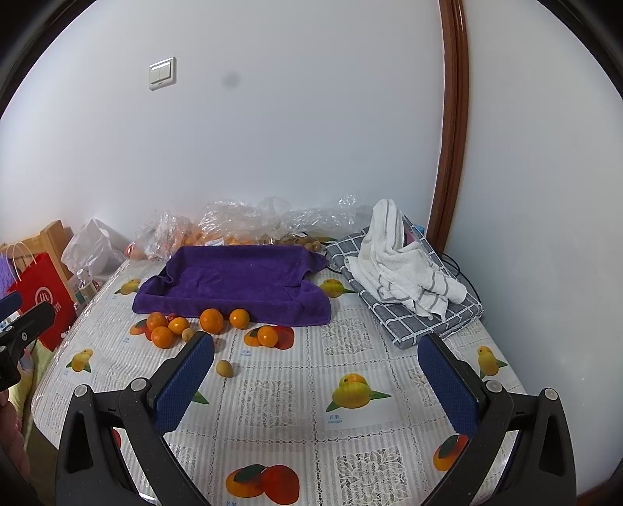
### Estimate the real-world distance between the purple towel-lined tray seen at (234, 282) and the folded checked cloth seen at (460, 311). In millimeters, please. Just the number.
459

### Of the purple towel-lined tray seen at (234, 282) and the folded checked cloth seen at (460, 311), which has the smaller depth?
folded checked cloth

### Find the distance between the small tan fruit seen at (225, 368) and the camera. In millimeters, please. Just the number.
301

